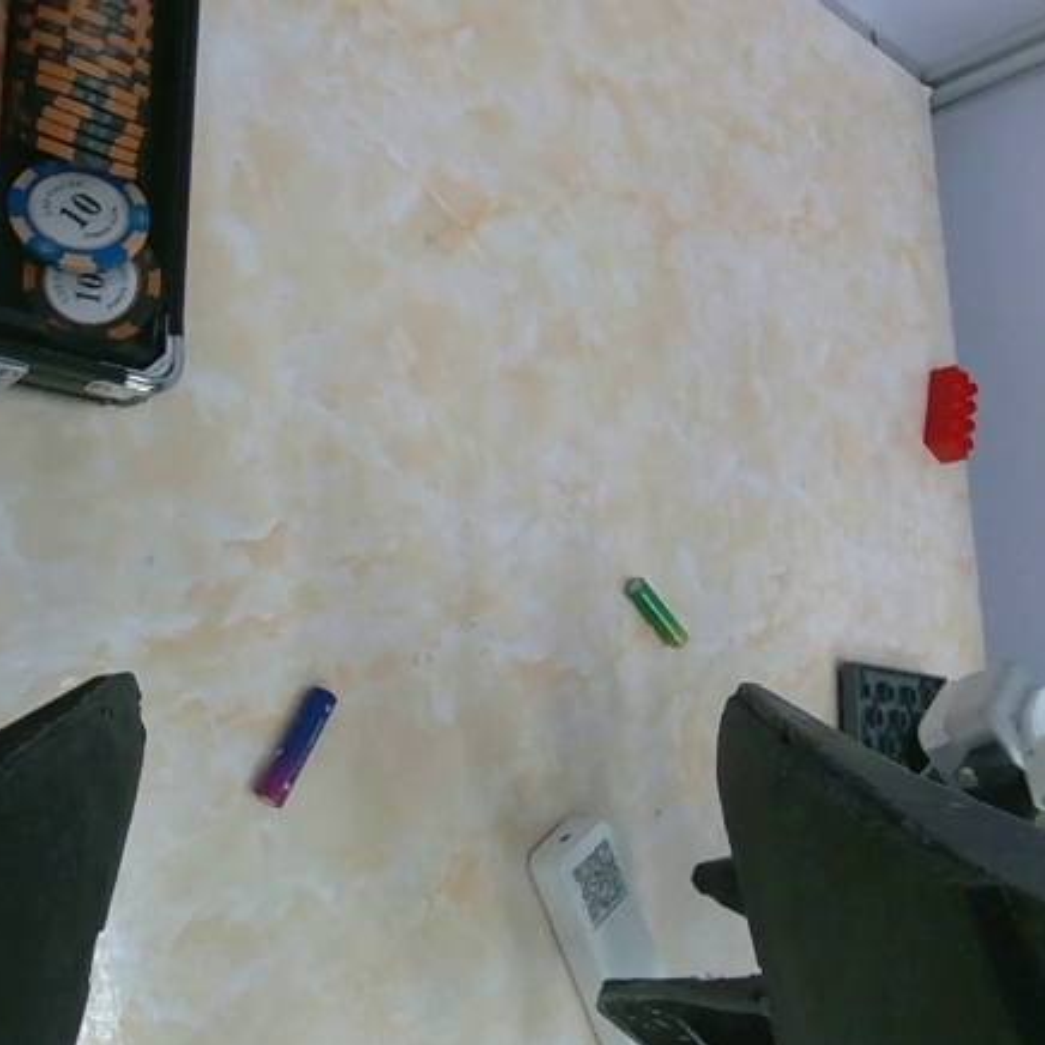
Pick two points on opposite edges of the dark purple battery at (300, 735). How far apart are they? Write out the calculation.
True size ≈ 4.4 cm
Edge pixels: (265, 802), (326, 688)
Size in the image = sqrt((326 - 265)^2 + (802 - 688)^2) = 129 px
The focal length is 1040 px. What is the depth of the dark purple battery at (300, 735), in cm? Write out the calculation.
Distance = focal length * true size / size in the image = 1040 * 4.4 / 129 = 35.5 cm
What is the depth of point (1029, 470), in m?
0.82
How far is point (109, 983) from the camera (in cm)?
31.0
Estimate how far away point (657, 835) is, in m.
0.49
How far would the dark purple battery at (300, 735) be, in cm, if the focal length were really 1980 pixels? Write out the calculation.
Distance = focal length * true size / size in the image = 1980 * 4.4 / 129 = 67.5 cm
